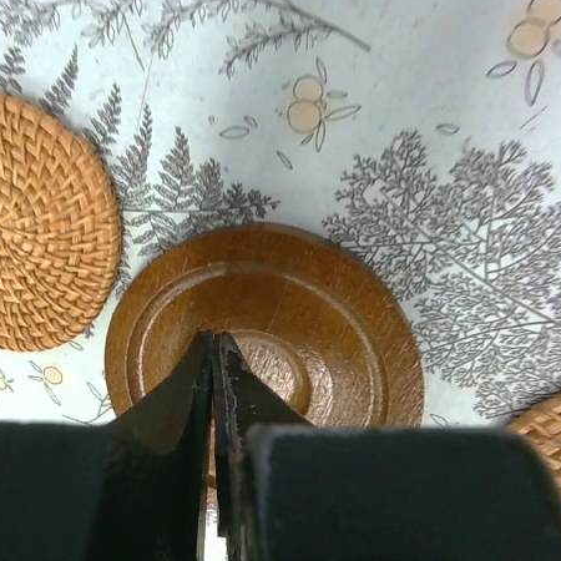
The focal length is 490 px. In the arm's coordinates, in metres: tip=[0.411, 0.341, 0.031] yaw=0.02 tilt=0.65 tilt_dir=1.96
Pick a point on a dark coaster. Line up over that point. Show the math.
Dark coaster: at (323, 306)
Where the gripper would land: (226, 324)
Offset right in the image ≈ 0.031 m
Offset up in the image ≈ 0.009 m
Image right, in the arm's axes = (cos(yaw), sin(yaw)) = (cos(0.02), sin(0.02)) = (1.000, 0.020)
Image up, in the arm's axes = (-sin(yaw), cos(yaw)) = (-0.020, 1.000)
Move = offset right × image right + offset up × image up = 0.031 × (1.000, 0.020) + 0.009 × (-0.020, 1.000) = (0.031, 0.010) m
Goal = tip + move = (0.411, 0.341) + (0.031, 0.010) = (0.442, 0.351) m
Distance to move = √(0.031² + 0.010²) = 0.033 m
Lined up before moving (within 0.02 m)? 0.033 ≥ 0.02, so no
